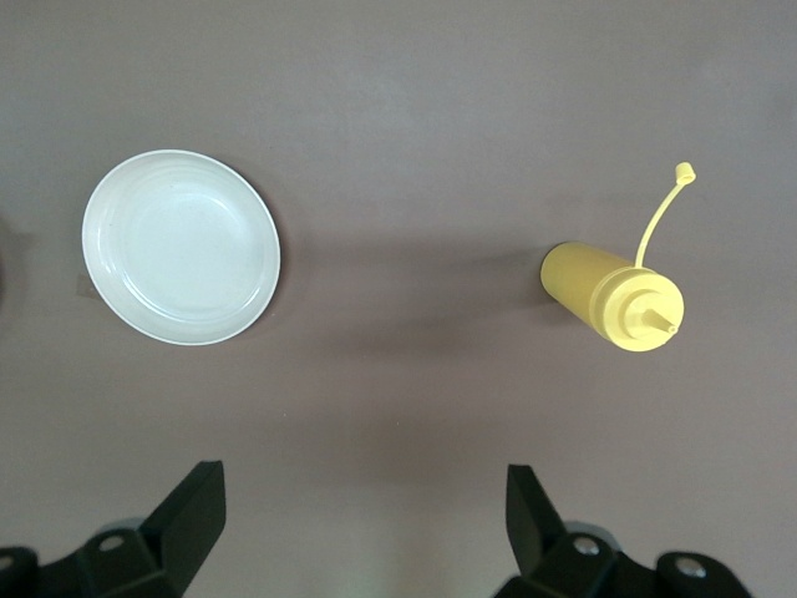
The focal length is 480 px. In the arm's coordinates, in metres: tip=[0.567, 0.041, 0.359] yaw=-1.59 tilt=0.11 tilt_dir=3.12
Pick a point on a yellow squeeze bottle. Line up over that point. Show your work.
Yellow squeeze bottle: pixel (624, 299)
Where the gripper would land: (387, 280)
Gap right in the image ≈ 0.178 m
Gap up in the image ≈ 0.013 m, ignoring height (the point only appears below the landing spot because of the viewpoint)
Image right, in the arm's axes = (cos(yaw), sin(yaw)) = (cos(-1.59), sin(-1.59)) = (-0.019, -1.000)
Image up, in the arm's axes = (-sin(yaw), cos(yaw)) = (1.000, -0.019)
Move = gap right × image right + gap up × image up = 0.178 × (-0.019, -1.000) + 0.013 × (1.000, -0.019) = (0.010, -0.178) m
Goal = tip + move = (0.567, 0.041) + (0.010, -0.178) = (0.577, -0.137) m
Length of the move = √(0.010² + (-0.178)²) = 0.178 m
Lined up to begin with (within 0.02 m)? 0.178 ≥ 0.02, so no
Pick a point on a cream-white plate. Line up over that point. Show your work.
Cream-white plate: pixel (181, 242)
Where the gripper would land: (387, 280)
Gap right in the image ≈ -0.215 m
Gap up in the image ≈ 0.045 m
Image right, in the arm's axes = (cos(yaw), sin(yaw)) = (cos(-1.59), sin(-1.59)) = (-0.019, -1.000)
Image up, in the arm's axes = (-sin(yaw), cos(yaw)) = (1.000, -0.019)
Move = gap right × image right + gap up × image up = -0.215 × (-0.019, -1.000) + 0.045 × (1.000, -0.019) = (0.049, 0.214) m
Goal = tip + move = (0.567, 0.041) + (0.049, 0.214) = (0.616, 0.255) m
Length of the move = √(0.049² + 0.214²) = 0.220 m
Lined up to begin with (within 0.02 m)? 0.220 ≥ 0.02, so no
